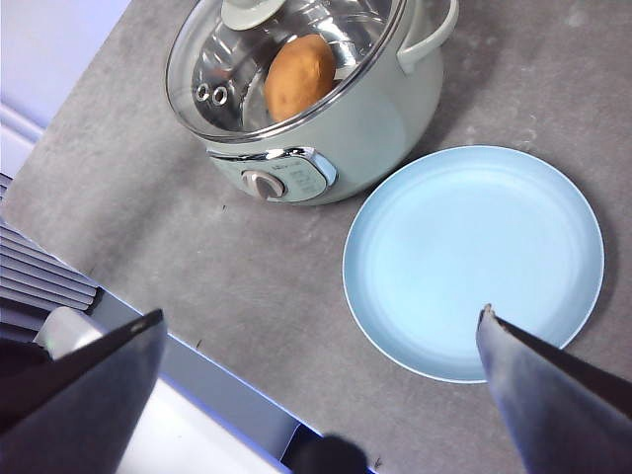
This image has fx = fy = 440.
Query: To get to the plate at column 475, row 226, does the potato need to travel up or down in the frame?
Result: down
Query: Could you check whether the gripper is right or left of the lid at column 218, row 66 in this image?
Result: right
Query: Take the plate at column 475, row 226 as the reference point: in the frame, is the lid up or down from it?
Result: up
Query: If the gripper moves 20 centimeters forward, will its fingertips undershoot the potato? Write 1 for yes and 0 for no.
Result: 1
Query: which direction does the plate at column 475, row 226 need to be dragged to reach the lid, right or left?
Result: left
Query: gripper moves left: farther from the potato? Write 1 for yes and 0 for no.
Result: 0
